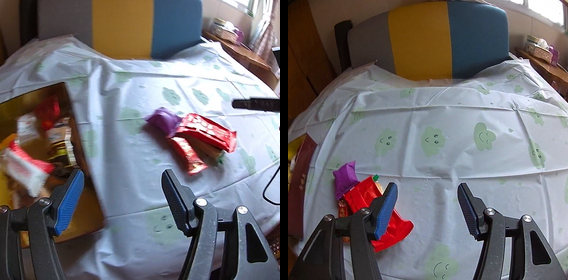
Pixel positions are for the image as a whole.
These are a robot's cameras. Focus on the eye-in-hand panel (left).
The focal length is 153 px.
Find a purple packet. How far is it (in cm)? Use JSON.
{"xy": [163, 119], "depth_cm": 25.9}
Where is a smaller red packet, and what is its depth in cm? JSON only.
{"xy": [188, 155], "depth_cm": 22.5}
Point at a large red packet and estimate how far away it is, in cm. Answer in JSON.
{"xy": [208, 132], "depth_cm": 23.7}
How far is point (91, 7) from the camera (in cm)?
69.1
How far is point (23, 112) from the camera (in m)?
0.284
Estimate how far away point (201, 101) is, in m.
0.350
